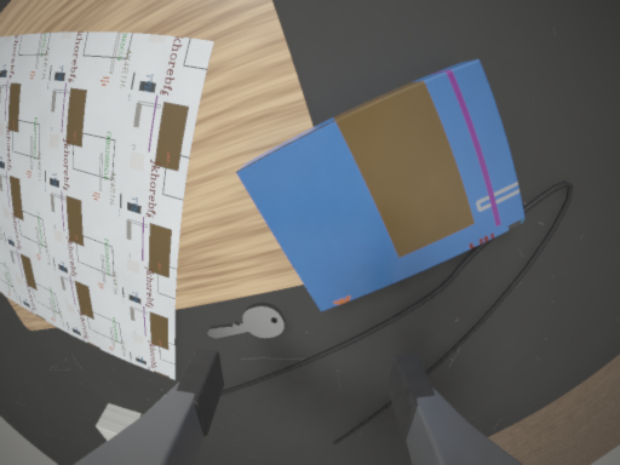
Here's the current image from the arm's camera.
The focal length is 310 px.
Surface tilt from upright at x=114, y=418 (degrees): 0 deg
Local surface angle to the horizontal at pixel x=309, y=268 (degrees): 0 deg
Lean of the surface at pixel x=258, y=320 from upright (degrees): 90 deg
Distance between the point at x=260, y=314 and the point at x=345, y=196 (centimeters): 8.1 centimeters
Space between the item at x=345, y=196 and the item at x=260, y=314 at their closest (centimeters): 2.6 centimeters
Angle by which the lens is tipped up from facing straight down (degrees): 25 deg
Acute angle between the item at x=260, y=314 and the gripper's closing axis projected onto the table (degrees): 22 deg
